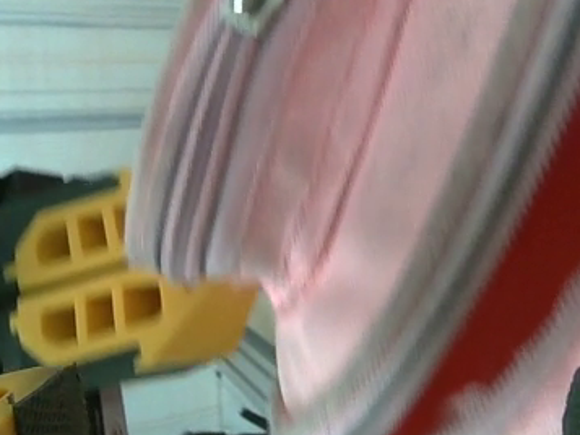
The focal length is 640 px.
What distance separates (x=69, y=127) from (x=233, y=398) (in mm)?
370

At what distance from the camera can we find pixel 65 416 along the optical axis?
0.305 ft

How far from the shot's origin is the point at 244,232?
12.1 centimetres

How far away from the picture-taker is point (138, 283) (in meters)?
0.17

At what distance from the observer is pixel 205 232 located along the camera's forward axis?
121 mm

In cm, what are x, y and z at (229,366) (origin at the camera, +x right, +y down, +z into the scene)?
(-7.1, 17.7, 78.7)

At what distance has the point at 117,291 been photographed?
0.17 meters

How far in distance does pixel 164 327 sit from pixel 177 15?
0.65 meters

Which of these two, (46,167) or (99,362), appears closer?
(99,362)

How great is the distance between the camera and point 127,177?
0.571ft

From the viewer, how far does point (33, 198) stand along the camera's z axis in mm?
182

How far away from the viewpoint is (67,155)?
2.375 feet

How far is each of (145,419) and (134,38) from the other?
0.46 m

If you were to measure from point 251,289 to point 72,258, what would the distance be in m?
0.05

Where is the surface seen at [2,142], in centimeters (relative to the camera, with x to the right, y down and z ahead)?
(-30.9, -8.2, 69.5)

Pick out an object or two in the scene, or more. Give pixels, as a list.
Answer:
- bag (486, 25)

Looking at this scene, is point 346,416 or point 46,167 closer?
point 346,416
